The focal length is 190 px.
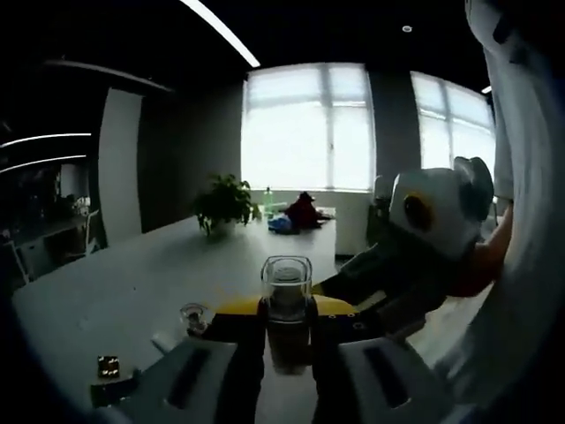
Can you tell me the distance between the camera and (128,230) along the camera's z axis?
2.06 meters

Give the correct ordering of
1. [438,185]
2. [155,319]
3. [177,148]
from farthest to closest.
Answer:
[177,148] > [155,319] > [438,185]

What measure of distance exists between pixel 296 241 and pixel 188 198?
2462 millimetres

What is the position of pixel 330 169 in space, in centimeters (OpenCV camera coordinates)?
(56.1, -54.4, 229.6)

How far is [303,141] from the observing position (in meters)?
2.30

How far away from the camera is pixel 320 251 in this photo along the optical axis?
81.7 centimetres

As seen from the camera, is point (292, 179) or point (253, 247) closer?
point (253, 247)

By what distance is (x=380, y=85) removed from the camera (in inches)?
71.89

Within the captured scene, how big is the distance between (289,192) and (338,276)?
2.28m

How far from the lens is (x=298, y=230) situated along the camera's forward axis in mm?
1123

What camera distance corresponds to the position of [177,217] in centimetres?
283.6

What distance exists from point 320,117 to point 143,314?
2.51 meters

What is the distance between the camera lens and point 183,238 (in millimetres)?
963

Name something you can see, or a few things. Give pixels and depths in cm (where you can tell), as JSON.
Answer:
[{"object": "small dark box", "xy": [108, 367]}, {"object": "clear jar", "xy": [286, 291]}, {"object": "potted plant", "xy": [225, 205], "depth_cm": 92.3}, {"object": "white table", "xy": [132, 283], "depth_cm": 46.1}]

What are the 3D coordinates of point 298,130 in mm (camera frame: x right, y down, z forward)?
(161, -1064, 2278)

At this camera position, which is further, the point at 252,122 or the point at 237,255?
the point at 252,122

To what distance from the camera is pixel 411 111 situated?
179.9cm

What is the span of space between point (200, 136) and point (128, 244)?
2232mm
